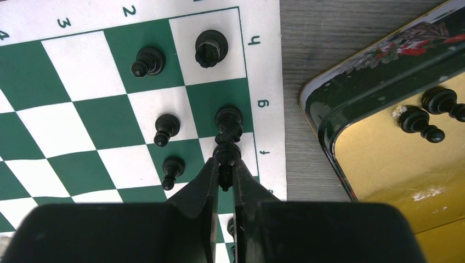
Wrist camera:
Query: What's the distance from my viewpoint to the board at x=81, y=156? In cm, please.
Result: 17cm
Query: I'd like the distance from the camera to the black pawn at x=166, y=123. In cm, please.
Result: 15cm
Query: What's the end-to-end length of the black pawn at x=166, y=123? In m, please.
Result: 0.02m
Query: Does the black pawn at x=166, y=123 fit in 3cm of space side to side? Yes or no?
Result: yes
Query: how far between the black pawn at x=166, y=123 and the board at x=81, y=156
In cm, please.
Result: 7cm
